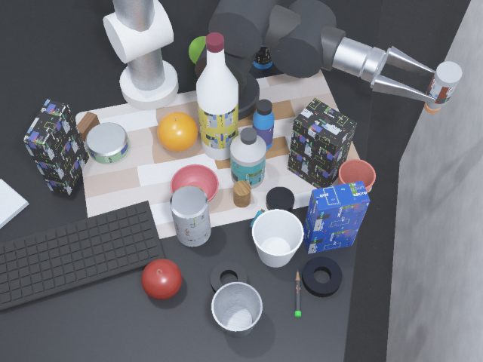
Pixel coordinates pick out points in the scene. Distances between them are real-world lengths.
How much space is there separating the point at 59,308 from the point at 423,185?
108.0 centimetres

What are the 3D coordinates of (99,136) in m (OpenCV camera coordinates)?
(-0.289, -0.091, 1.143)

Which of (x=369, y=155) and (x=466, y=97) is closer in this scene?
(x=466, y=97)

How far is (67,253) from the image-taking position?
3.371 ft

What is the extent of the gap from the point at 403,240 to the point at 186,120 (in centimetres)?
95.0

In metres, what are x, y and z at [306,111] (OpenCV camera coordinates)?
(0.116, -0.125, 1.014)

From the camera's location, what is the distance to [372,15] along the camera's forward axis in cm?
138.0

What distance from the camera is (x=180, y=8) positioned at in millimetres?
1390

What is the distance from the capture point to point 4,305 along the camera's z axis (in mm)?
978

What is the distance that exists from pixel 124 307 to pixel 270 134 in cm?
43.4

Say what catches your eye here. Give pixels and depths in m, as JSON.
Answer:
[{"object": "cylinder", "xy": [280, 199], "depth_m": 1.083}]

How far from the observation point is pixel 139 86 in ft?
3.926

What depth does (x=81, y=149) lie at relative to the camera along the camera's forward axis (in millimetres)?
1110

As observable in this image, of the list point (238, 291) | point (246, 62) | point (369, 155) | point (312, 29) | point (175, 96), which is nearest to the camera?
point (238, 291)

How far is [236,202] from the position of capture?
1.086m

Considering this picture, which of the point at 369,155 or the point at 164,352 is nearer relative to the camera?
the point at 164,352

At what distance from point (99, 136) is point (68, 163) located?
0.100 metres

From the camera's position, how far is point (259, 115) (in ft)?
3.551
